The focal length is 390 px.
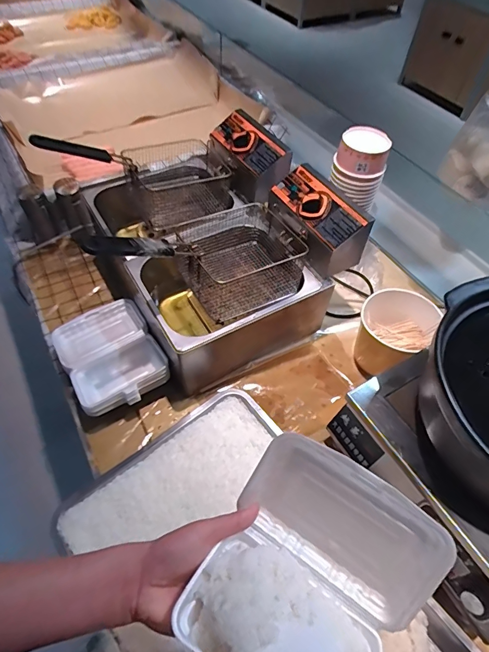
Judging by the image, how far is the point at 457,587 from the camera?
546 mm

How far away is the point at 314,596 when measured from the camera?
361 mm

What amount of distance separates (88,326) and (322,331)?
520 millimetres

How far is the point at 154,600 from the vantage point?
1.163ft

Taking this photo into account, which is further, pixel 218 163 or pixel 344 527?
pixel 218 163

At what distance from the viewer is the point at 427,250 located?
3.655ft

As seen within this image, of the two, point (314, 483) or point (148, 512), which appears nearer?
point (314, 483)

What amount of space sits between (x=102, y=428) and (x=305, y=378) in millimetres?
420

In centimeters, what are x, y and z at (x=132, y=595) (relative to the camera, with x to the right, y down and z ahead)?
(-10.2, 24.5, 35.4)

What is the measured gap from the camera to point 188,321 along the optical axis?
2.790 feet

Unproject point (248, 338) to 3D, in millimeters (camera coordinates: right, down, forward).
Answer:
(9, 24, 759)

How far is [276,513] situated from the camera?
408mm

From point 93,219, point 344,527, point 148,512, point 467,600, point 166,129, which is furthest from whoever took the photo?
point 166,129

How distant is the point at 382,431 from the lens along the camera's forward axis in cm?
58.9

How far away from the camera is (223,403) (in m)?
0.744

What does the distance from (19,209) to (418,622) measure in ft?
3.990

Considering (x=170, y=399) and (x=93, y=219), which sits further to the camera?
(x=93, y=219)

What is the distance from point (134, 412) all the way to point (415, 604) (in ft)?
1.855

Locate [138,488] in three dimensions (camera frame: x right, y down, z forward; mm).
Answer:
(-179, 274, 658)

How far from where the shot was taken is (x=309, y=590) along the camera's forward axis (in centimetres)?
36.4

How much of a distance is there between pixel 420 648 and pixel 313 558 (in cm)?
33.0

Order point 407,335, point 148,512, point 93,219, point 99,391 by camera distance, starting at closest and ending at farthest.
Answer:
1. point 148,512
2. point 99,391
3. point 407,335
4. point 93,219

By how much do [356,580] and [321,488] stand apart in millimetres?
90
